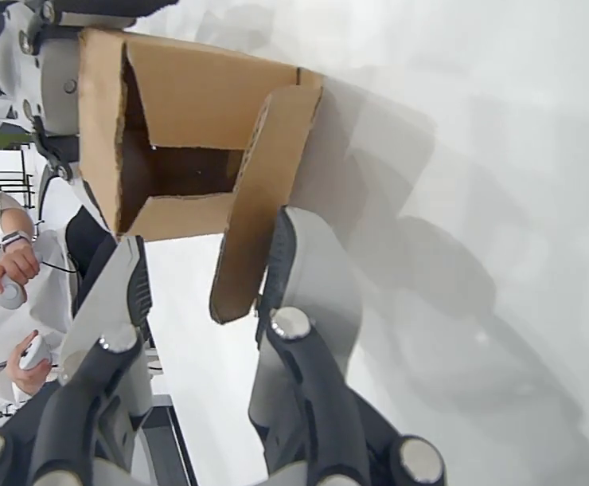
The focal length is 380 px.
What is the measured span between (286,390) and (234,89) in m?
0.11

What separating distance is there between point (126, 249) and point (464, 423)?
0.12 meters

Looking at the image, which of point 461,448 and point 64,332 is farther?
point 64,332

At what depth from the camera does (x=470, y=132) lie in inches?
4.63

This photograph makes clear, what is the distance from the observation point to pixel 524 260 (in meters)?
0.11

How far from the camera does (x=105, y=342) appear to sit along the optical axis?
0.08 metres

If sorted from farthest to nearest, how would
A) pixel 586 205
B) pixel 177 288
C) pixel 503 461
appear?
1. pixel 177 288
2. pixel 503 461
3. pixel 586 205

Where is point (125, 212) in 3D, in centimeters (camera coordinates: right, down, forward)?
(-7.8, -1.6, 16.6)

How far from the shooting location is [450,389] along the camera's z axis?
133 millimetres

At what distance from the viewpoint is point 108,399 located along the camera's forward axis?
0.236 ft

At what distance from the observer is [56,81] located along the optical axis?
0.18 m

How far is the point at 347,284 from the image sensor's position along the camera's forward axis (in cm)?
9.7

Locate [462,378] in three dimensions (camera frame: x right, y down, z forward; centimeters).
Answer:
(5.2, 4.2, 12.9)

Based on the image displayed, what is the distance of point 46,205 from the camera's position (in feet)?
3.04

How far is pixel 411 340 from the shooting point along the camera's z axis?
143mm

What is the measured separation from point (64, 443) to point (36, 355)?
0.86 meters

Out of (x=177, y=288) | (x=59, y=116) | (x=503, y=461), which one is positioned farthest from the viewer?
(x=177, y=288)

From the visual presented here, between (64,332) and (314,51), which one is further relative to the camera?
(64,332)

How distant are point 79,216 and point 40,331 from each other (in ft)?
0.92

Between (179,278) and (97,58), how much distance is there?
202 millimetres

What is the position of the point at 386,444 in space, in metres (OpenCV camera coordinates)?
(0.017, 0.038, 0.076)

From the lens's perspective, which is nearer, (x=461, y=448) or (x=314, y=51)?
(x=461, y=448)

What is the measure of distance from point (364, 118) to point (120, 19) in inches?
4.92
